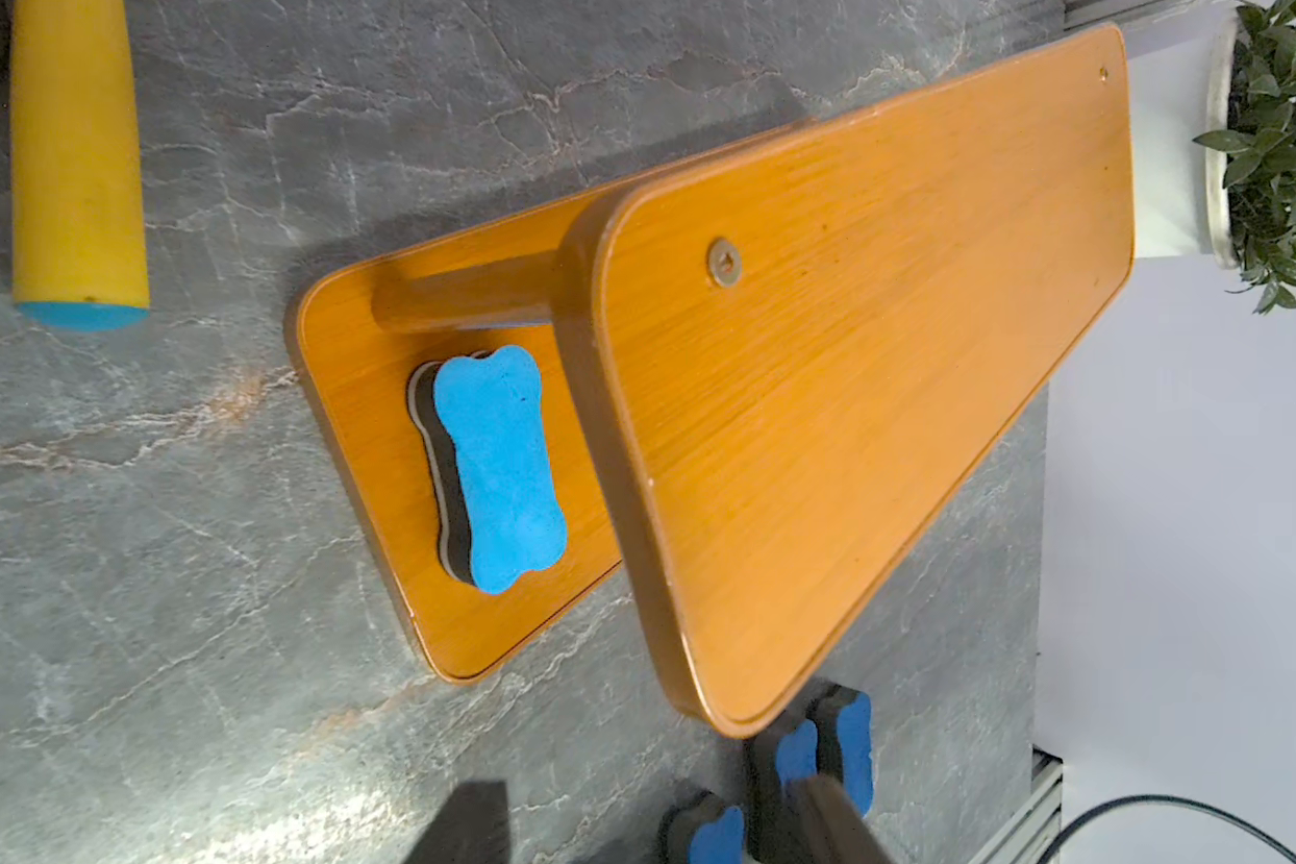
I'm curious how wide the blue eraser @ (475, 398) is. About 3.6 centimetres.
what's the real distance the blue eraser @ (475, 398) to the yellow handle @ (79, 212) About 10.3 centimetres.
